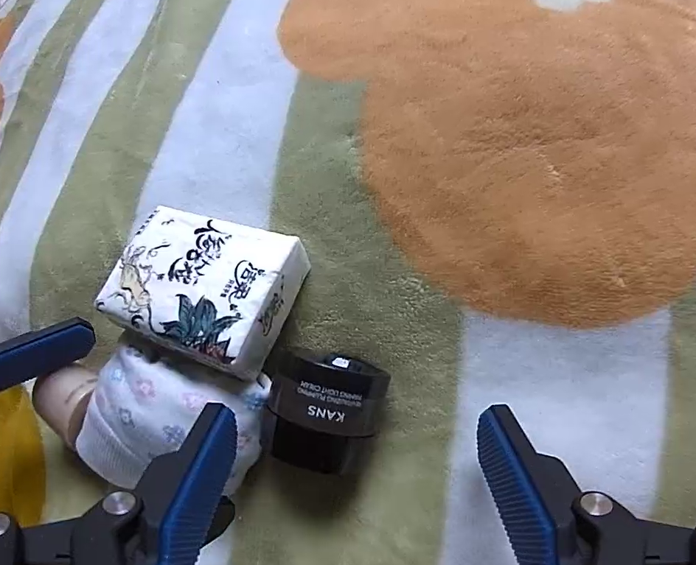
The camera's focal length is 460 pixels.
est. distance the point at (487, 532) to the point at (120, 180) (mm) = 211
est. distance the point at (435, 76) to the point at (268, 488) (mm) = 161
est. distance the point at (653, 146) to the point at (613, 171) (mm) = 19
